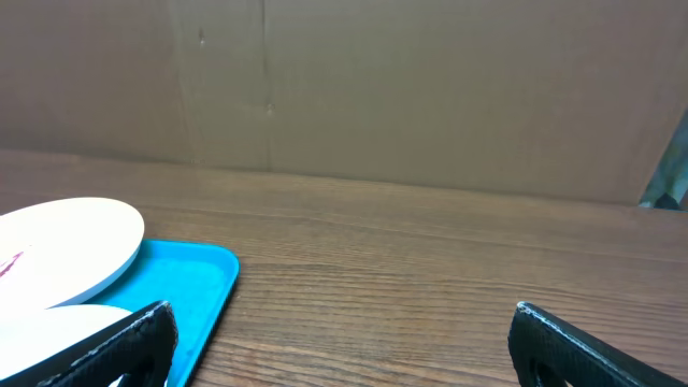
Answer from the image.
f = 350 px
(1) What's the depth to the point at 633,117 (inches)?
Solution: 21.1in
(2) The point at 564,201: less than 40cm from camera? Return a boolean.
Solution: false
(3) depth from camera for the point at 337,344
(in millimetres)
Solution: 308mm
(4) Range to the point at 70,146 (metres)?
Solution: 0.668m
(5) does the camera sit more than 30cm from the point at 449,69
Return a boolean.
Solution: true
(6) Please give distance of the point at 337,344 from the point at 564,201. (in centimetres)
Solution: 50.1cm
